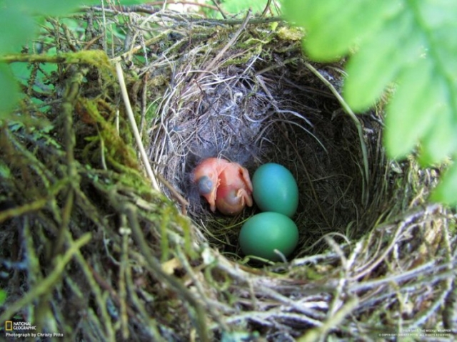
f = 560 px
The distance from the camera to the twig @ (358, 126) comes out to 8 in.
